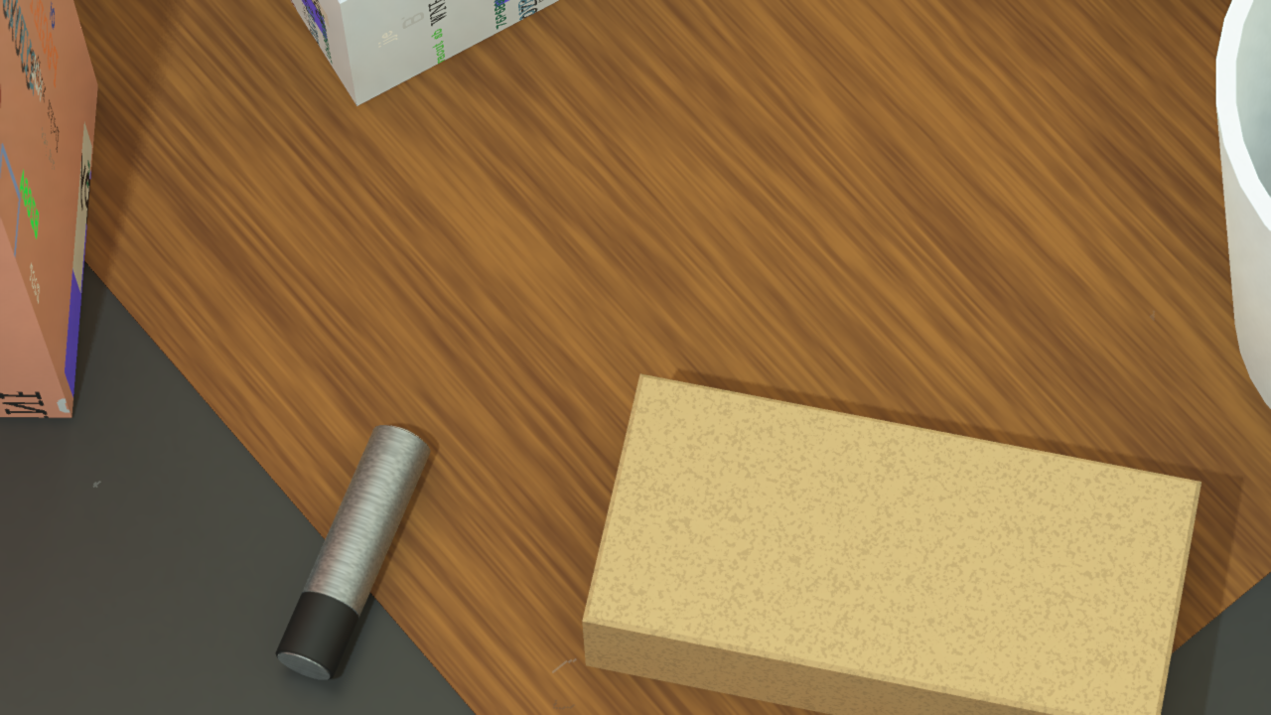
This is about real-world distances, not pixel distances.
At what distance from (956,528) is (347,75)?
14.0cm

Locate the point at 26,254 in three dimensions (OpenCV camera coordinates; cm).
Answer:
(-9.8, -1.7, 69.0)

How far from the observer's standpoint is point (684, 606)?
0.70m

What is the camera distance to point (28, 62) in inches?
27.14

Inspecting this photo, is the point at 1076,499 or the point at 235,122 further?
the point at 235,122

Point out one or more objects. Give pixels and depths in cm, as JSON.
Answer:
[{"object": "battery", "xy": [353, 552], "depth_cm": 71.9}]

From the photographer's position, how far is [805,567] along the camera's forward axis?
0.70 metres

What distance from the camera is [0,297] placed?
69.3cm

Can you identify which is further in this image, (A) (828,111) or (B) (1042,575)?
(A) (828,111)

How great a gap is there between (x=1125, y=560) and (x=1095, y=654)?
1.7 cm

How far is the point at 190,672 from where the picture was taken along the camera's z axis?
0.72 metres

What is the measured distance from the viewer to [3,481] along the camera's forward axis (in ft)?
2.42

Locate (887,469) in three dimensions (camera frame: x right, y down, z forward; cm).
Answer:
(4.2, 1.8, 70.9)

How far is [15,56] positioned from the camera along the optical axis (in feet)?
2.22

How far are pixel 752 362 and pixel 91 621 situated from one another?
0.12 m

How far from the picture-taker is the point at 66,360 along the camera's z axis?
73.2 cm

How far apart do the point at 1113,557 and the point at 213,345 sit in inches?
6.36
